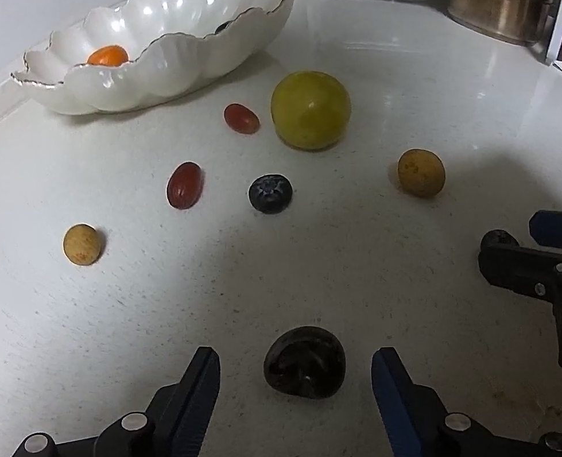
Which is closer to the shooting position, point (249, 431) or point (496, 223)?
point (249, 431)

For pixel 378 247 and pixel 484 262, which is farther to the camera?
pixel 378 247

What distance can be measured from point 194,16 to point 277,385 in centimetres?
42.5

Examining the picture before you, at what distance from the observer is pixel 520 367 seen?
4.75 inches

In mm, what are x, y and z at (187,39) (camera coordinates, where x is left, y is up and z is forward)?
(62, 126, 204)

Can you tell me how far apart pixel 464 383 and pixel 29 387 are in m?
0.205

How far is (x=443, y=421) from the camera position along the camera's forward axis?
2.64 inches

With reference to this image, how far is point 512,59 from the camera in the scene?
325 mm

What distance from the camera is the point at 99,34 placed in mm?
349

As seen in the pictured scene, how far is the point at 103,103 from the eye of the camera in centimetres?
23.2

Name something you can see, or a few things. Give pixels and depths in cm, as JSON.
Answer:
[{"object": "green plum", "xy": [311, 110], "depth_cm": 18.8}, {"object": "white scalloped bowl", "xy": [196, 64], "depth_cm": 23.3}, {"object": "orange fruit", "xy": [108, 57], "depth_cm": 28.7}, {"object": "dark round fruit", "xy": [305, 370], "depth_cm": 11.4}]

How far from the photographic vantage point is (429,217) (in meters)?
0.178

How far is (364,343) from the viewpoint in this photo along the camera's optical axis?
5.44 inches

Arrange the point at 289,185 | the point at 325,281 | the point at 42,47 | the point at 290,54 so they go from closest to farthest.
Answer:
the point at 325,281 → the point at 289,185 → the point at 290,54 → the point at 42,47

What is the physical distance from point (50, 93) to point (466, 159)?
0.994 feet

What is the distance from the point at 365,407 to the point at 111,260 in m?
0.147

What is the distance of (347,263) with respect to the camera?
163 mm

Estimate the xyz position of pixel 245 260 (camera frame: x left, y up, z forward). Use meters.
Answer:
(0.017, -0.015, 0.169)
